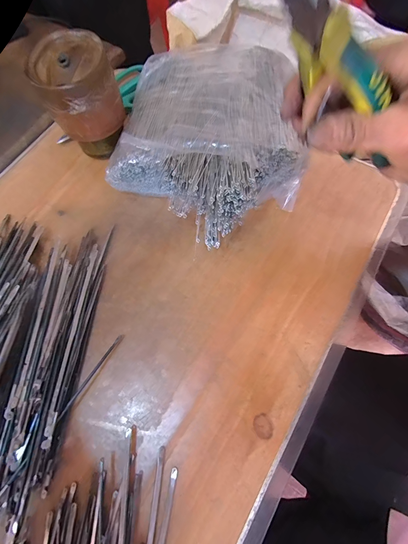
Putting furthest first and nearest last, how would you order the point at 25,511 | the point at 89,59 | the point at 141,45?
1. the point at 141,45
2. the point at 89,59
3. the point at 25,511

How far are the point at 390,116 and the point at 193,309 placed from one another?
0.726 ft

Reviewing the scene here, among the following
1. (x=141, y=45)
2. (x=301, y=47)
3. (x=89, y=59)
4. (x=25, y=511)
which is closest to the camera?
(x=301, y=47)

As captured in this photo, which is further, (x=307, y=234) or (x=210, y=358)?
(x=307, y=234)

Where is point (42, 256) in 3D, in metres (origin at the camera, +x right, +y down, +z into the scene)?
(-0.193, -0.018, 0.314)

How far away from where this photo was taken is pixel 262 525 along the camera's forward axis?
224mm

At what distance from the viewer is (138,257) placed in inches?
12.15

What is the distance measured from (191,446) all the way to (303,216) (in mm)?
274

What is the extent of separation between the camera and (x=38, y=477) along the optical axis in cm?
23.3

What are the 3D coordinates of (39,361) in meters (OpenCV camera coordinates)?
(-0.159, 0.086, 0.255)

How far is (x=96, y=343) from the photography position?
0.28m

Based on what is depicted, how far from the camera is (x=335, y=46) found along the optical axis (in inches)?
5.41

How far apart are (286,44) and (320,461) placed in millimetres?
602

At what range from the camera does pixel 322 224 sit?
31.5 centimetres

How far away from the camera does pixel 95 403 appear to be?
0.26 m

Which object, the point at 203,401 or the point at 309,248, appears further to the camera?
the point at 309,248

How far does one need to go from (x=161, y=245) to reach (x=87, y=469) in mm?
230

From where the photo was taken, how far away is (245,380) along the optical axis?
260 millimetres

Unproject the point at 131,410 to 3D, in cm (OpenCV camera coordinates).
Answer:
(-7.1, 13.5, 25.6)

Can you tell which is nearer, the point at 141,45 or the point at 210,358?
the point at 210,358

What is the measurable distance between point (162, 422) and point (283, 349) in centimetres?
13.8

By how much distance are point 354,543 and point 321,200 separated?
0.38 m

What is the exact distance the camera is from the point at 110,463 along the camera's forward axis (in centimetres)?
24.0
